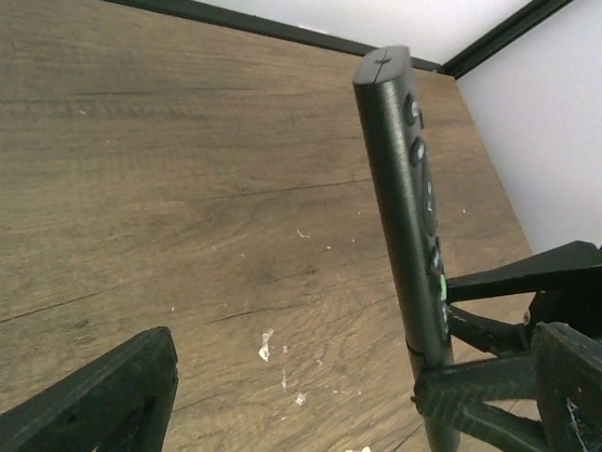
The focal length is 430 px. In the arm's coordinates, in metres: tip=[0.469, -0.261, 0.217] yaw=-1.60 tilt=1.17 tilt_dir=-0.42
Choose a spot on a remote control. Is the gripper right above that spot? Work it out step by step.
Remote control: at (402, 202)
Spot straight below the gripper: (99, 420)
Gap right in the image ≈ 0.007 m
Gap up in the image ≈ 0.036 m
Image right, in the arm's axes = (cos(yaw), sin(yaw)) = (cos(-1.60), sin(-1.60)) = (-0.029, -1.000)
Image up, in the arm's axes = (-sin(yaw), cos(yaw)) = (1.000, -0.029)
Move = gap right · image right + gap up · image up = 0.007 · (-0.029, -1.000) + 0.036 · (1.000, -0.029) = (0.036, -0.008) m
Goal = tip + move = (0.469, -0.261) + (0.036, -0.008) = (0.505, -0.269) m
Distance to move = √(0.036² + (-0.008)²) = 0.037 m
Lined up (within 0.02 m)? 0.037 ≥ 0.02, so no
